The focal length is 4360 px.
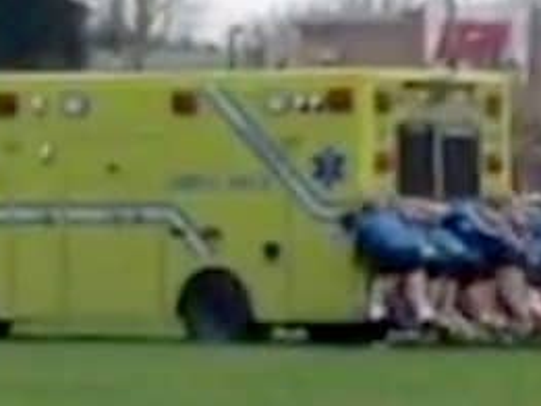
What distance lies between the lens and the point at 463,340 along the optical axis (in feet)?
136

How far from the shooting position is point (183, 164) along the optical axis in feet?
139

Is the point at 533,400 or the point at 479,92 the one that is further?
the point at 479,92

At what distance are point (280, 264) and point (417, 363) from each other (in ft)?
17.0

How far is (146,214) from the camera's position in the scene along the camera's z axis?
42464mm

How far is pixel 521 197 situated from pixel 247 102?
3.77m

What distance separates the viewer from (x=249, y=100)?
4193cm

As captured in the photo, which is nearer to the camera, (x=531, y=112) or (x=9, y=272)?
(x=9, y=272)

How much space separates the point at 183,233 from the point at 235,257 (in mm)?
561

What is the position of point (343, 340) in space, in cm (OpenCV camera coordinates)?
(71, 134, 4242)

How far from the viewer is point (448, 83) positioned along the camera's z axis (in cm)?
4307

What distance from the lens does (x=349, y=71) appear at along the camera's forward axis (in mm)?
42310

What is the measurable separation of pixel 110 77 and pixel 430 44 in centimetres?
3066

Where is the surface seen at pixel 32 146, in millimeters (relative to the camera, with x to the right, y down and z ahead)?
(-2350, -562, 42985)

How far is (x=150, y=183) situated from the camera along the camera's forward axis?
139 ft

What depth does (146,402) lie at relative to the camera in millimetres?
29412

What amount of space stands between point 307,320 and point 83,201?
2.54 meters

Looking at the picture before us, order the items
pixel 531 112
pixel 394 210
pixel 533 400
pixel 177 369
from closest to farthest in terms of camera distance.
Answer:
pixel 533 400, pixel 177 369, pixel 394 210, pixel 531 112

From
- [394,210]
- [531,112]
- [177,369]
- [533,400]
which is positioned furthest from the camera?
[531,112]

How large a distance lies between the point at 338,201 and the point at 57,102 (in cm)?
312

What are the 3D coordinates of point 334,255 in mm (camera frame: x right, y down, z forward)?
(615, 506, 41758)

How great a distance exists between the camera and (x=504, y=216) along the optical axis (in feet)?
138

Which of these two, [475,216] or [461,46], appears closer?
[475,216]
